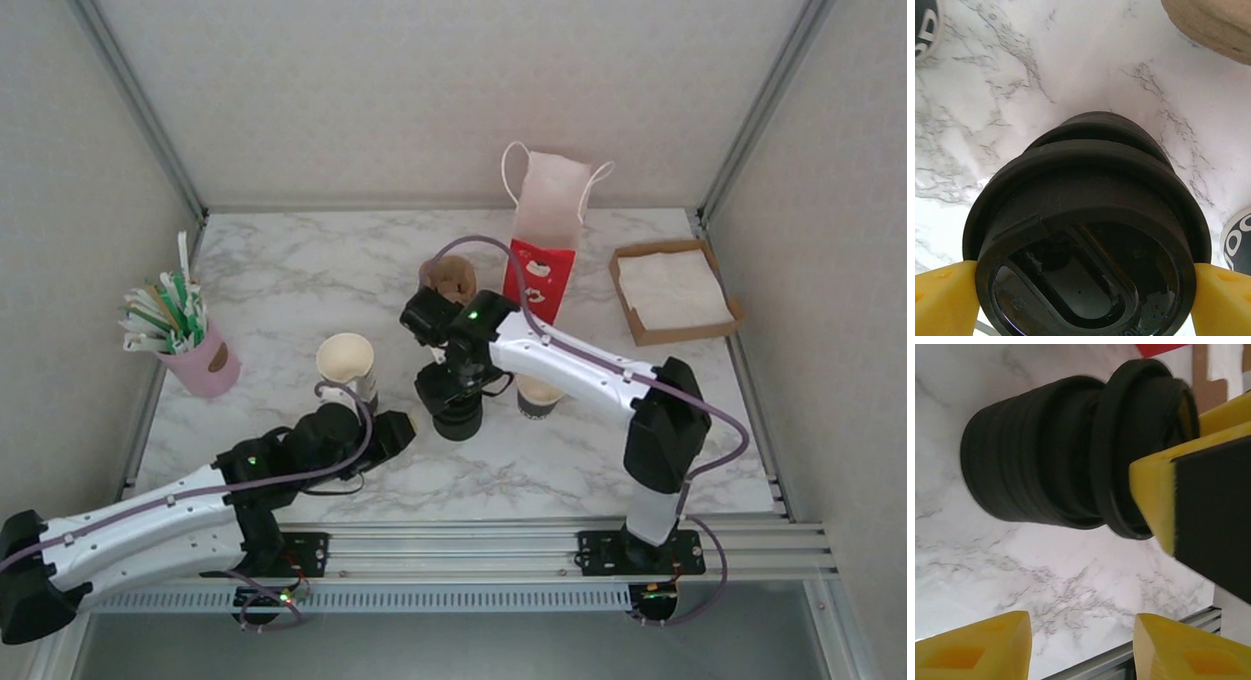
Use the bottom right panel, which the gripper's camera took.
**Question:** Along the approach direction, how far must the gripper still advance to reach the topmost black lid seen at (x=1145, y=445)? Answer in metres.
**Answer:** 0.058 metres more.

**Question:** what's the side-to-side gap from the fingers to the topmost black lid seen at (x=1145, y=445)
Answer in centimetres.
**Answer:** For the topmost black lid seen at (x=1145, y=445): 2.4 centimetres to the right.

